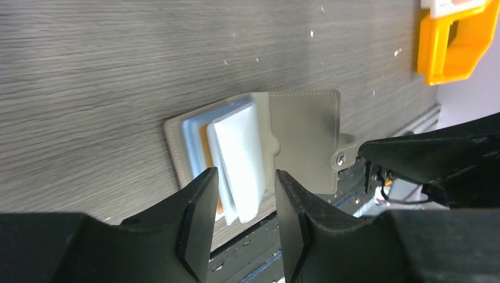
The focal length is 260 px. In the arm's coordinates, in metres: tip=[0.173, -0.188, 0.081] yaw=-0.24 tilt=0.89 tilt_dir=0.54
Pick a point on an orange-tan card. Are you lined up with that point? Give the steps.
Orange-tan card: at (203, 140)
Where the gripper would land if it went straight down: (194, 150)
Error right in the image ≈ 0.007 m
Error up in the image ≈ 0.007 m
Image right, in the arm's axes = (cos(yaw), sin(yaw)) = (cos(-0.24), sin(-0.24)) = (0.971, -0.238)
Image up, in the arm's axes = (-sin(yaw), cos(yaw)) = (0.238, 0.971)
Move = error right × image right + error up × image up = 0.007 × (0.971, -0.238) + 0.007 × (0.238, 0.971) = (0.008, 0.005) m
New position = tip + move = (0.173, -0.188) + (0.008, 0.005) = (0.181, -0.183) m
Length of the move = √(0.008² + 0.005²) = 0.009 m
Lined up (within 0.02 m)? 0.009 < 0.02, so yes
